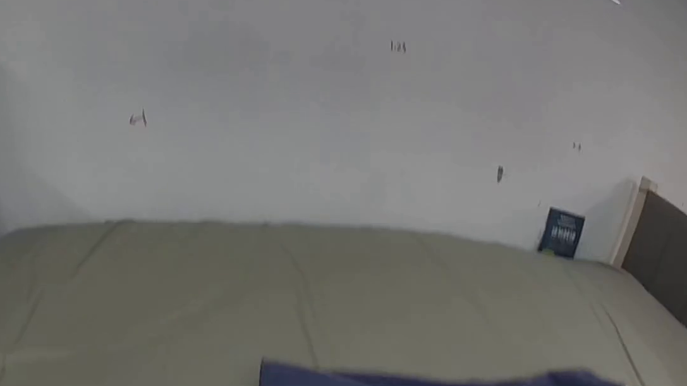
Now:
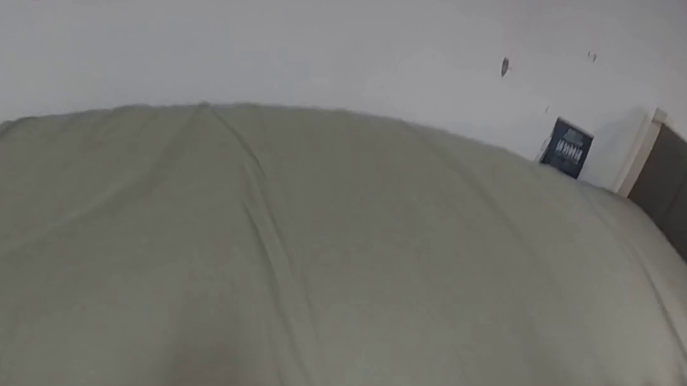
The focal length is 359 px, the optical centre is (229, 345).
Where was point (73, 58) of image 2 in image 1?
[163, 171]
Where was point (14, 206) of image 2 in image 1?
[144, 305]
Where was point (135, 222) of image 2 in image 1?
[238, 330]
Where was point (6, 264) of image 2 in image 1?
[151, 350]
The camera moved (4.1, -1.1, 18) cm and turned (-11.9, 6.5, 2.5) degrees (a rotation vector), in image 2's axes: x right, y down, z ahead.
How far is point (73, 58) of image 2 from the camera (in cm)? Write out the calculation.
In image 1: (163, 171)
Lens distortion: too large to triangulate
Depth by eye ~ 54.7 cm
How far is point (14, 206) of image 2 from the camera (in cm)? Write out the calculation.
In image 1: (144, 305)
Lens distortion: too large to triangulate
Depth by eye ~ 34.3 cm
